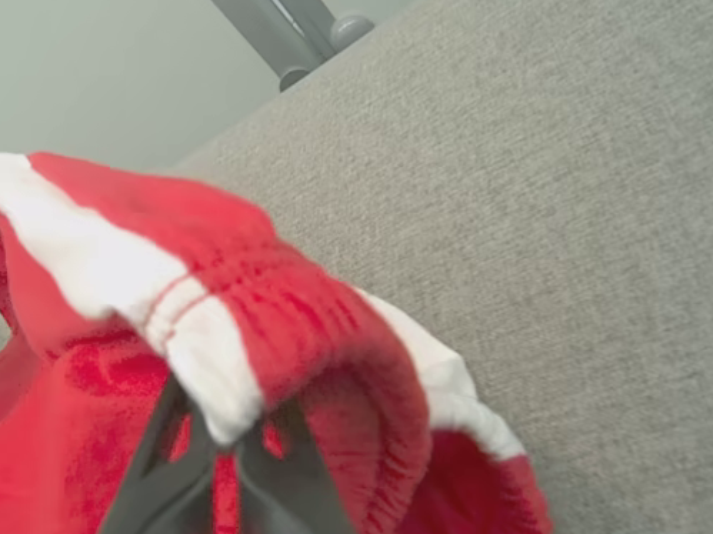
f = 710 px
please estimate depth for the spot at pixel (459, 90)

246 mm

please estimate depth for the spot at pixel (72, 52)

573 mm

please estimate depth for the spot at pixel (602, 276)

174 mm

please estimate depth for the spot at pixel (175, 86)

606 mm

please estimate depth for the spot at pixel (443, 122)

240 mm

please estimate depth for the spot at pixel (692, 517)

135 mm

